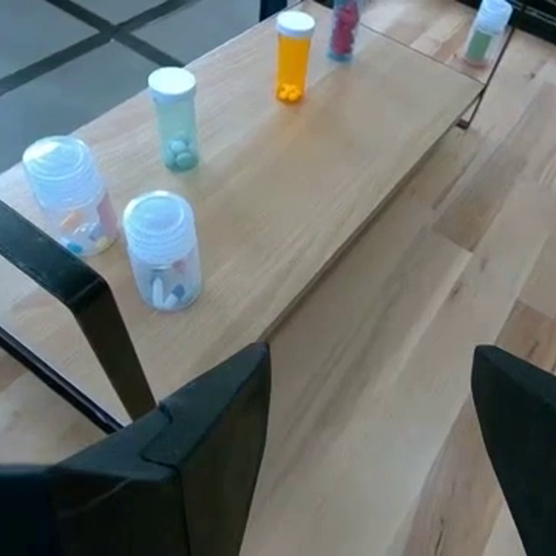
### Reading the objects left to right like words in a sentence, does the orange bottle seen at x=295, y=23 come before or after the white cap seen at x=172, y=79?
after

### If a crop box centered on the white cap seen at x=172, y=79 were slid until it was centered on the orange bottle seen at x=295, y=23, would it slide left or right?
right

